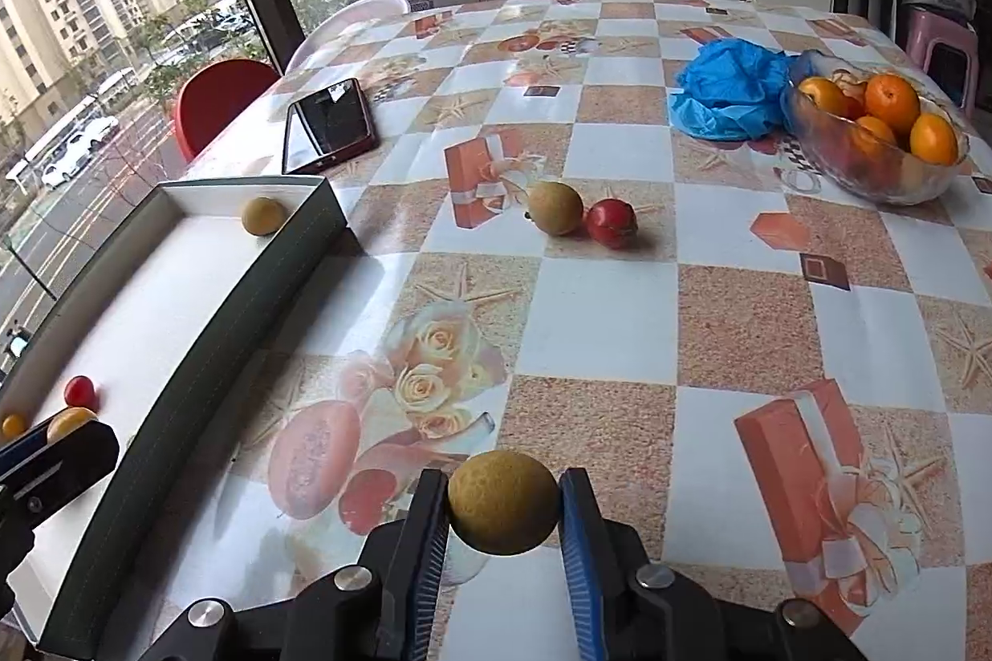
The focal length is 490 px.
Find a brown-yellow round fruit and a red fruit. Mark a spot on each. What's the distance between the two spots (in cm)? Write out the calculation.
Brown-yellow round fruit: pixel (502, 495), depth ~ 10.6 cm
Red fruit: pixel (613, 224), depth ~ 21.1 cm
Offset in the image plane ~ 10.4 cm
Depth offset = 21.1 - 10.6 = 10.5 cm
Total distance = sqrt(offset in the image plane**2 + depth offset**2) = sqrt(10.4**2 + 10.5**2) = 14.8 cm
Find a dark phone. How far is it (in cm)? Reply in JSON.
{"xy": [327, 126], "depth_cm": 35.6}
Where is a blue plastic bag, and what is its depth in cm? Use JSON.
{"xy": [733, 86], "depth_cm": 25.3}
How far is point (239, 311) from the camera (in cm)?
21.5
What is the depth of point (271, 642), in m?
0.063
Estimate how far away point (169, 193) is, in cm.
32.4
